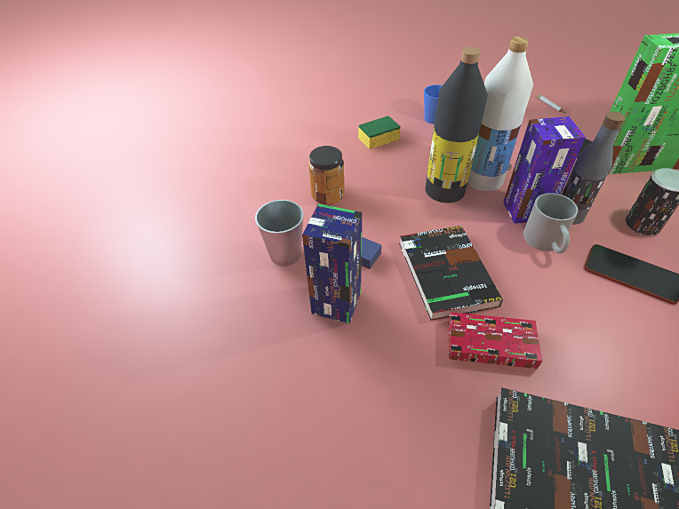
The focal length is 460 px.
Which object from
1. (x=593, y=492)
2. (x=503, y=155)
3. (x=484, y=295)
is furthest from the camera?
(x=503, y=155)

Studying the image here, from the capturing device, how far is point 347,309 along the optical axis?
0.77 m

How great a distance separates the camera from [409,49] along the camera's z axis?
1.50 metres

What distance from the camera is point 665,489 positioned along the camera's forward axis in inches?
23.09

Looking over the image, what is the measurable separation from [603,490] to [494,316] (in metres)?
0.28

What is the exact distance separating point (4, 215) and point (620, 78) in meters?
1.63

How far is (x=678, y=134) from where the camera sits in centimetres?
98.5

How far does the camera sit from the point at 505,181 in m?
1.04

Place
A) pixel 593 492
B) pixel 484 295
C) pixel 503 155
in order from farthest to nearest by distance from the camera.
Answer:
1. pixel 503 155
2. pixel 484 295
3. pixel 593 492

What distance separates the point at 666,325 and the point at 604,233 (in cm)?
22.0

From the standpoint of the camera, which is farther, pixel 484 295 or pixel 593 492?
pixel 484 295

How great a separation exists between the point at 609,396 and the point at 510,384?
14.4 centimetres

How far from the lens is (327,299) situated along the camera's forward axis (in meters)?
0.77

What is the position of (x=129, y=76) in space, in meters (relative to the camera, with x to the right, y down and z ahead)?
(-0.643, -0.544, 1.418)

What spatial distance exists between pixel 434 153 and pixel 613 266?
39.7 centimetres

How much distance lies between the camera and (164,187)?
1.06 metres

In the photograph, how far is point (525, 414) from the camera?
65.5 cm

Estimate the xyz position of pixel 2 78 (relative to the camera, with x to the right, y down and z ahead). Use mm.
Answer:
(-1042, -544, 1430)

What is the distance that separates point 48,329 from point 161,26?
4.236 ft

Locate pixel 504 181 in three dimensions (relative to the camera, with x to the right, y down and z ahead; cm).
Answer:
(37.1, -16.4, 104.4)

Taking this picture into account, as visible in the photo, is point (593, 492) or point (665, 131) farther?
point (665, 131)

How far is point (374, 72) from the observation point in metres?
1.40
